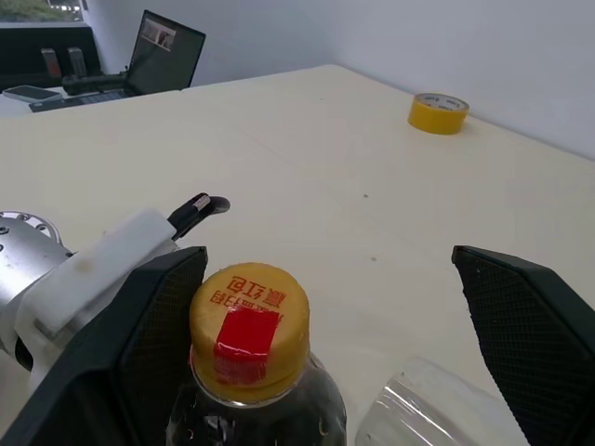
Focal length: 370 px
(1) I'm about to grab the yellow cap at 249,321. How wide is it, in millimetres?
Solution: 26 millimetres
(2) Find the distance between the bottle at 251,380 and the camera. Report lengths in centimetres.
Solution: 8.0 centimetres
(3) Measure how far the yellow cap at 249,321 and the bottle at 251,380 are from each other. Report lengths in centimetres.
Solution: 1.2 centimetres
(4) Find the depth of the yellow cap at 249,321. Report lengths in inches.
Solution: 3.2 inches
